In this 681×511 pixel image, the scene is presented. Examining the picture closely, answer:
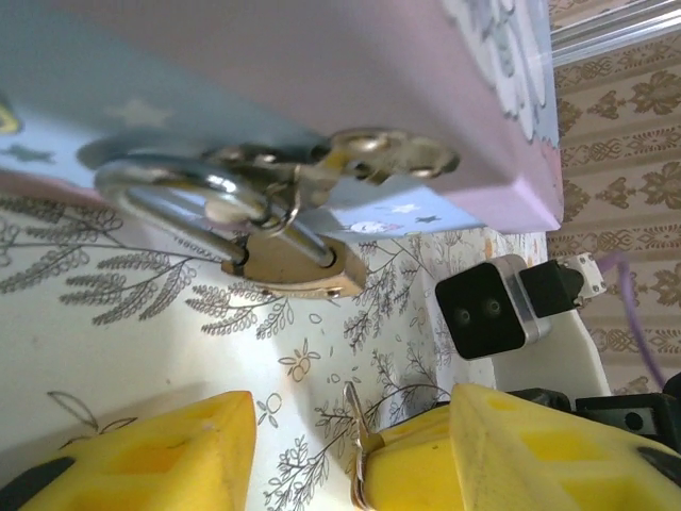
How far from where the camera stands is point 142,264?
0.090 metres

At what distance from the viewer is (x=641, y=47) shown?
2.032ft

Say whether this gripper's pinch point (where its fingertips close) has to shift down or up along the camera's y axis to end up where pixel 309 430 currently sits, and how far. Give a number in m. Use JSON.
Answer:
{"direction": "down", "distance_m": 0.021}

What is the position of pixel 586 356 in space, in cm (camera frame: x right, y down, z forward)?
(10.2, 4.2, 17.3)

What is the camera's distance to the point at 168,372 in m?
0.093

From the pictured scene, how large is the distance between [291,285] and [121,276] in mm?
36

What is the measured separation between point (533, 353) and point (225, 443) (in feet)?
0.514

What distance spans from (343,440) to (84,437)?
0.089m

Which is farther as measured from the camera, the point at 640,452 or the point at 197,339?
the point at 197,339

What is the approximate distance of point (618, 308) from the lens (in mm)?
575

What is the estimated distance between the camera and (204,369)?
0.331 ft

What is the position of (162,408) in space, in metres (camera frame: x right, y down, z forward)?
(-0.040, 0.034, 0.091)

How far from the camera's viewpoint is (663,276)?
0.554m

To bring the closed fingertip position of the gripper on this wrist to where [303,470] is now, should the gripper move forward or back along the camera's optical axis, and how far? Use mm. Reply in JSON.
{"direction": "forward", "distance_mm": 34}

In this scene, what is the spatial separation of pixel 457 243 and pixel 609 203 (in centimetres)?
47.3

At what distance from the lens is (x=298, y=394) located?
0.128 meters

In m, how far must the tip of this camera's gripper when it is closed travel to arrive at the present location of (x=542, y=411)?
0.040

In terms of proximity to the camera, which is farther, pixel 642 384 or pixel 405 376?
pixel 642 384

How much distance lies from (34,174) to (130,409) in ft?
0.162

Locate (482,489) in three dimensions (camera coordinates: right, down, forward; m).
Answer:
(0.025, 0.041, 0.073)

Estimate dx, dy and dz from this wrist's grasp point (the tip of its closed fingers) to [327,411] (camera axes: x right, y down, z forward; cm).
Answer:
(-0.8, 1.8, 4.6)

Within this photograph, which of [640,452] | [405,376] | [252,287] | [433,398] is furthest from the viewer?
[433,398]

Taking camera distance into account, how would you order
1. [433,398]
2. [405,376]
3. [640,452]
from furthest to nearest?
[433,398]
[405,376]
[640,452]

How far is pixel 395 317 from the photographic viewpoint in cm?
18.6

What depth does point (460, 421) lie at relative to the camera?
3.37 inches

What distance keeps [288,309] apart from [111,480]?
0.073 meters
